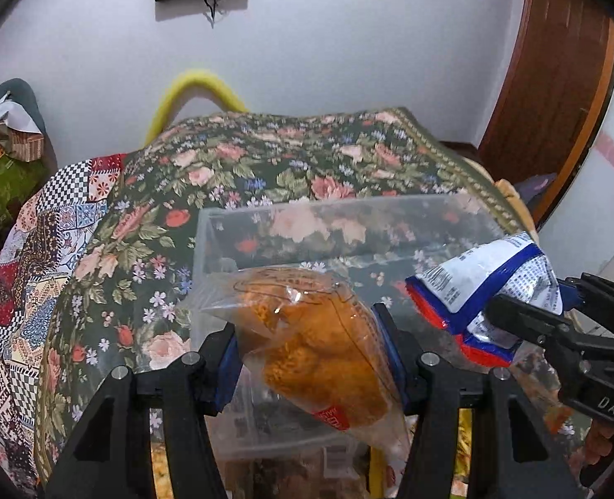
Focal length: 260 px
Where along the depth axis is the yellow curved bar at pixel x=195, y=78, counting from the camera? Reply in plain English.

Looking through the camera, the yellow curved bar at pixel x=195, y=78 is about 0.904 m away.

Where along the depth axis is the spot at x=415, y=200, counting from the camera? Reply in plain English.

Looking through the camera, the spot at x=415, y=200 is about 0.202 m away.

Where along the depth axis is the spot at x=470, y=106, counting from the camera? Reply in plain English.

Looking through the camera, the spot at x=470, y=106 is about 1.457 m away.

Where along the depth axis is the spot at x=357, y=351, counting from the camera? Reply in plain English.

Looking through the camera, the spot at x=357, y=351 is about 0.080 m away.

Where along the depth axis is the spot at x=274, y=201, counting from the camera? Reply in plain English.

Looking through the camera, the spot at x=274, y=201 is about 0.275 m away.

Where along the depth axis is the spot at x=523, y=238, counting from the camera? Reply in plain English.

Looking through the camera, the spot at x=523, y=238 is about 0.115 m away.

